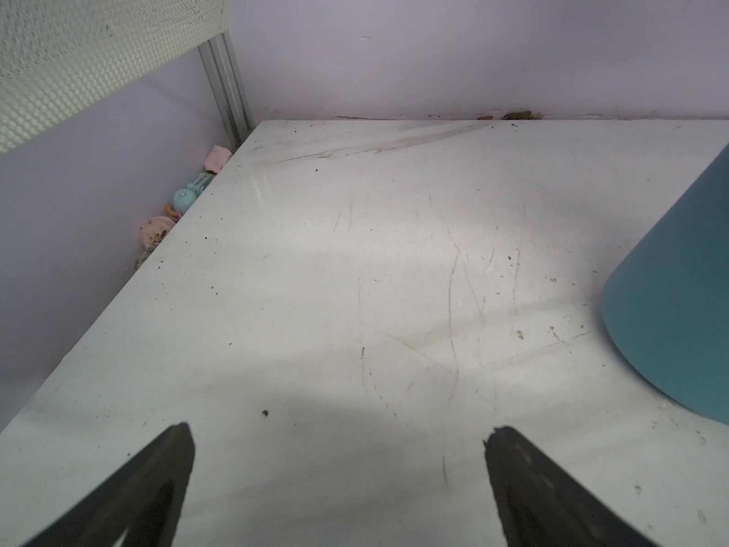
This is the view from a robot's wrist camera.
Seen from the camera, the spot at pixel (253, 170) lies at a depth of 14 in.
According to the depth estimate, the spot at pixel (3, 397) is 8 in from the camera.
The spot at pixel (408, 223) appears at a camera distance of 10 in.
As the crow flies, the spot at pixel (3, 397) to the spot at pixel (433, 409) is 11 in.
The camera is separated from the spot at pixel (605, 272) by 9 in.
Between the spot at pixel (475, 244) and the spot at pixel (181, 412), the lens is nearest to the spot at pixel (181, 412).
